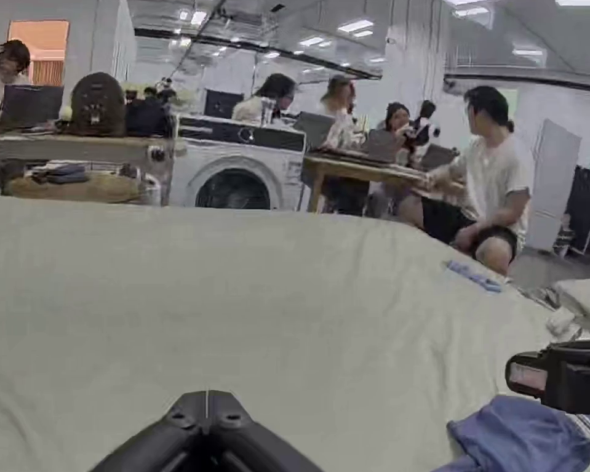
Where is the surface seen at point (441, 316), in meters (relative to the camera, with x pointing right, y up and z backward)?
(0.301, -0.156, -0.671)

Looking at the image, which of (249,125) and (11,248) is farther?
(249,125)

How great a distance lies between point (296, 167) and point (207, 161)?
0.41 m

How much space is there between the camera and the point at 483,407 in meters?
0.42

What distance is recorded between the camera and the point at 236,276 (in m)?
0.66

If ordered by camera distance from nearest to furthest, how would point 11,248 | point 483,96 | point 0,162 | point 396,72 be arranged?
1. point 11,248
2. point 0,162
3. point 483,96
4. point 396,72

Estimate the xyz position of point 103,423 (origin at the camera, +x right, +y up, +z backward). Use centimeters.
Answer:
(-17.2, -18.3, -26.7)

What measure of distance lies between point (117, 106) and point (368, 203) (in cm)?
186.8

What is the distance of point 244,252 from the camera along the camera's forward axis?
78.3 centimetres

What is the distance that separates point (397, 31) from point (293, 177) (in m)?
6.27

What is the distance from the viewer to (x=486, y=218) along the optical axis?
159.9cm

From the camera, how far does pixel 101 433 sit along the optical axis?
0.838 feet

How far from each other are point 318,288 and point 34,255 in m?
0.55

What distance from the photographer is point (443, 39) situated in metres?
6.13

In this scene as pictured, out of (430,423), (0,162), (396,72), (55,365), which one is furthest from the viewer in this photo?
(396,72)

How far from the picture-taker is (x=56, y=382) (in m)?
0.29

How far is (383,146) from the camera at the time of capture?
2133 millimetres

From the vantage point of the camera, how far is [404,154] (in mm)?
2334

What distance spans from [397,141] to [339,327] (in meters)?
1.88

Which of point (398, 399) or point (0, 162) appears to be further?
point (0, 162)

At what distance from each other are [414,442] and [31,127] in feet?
5.34

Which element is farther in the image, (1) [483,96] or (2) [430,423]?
(1) [483,96]

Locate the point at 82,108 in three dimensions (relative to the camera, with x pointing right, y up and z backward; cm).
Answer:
(-79.7, 51.0, -112.0)
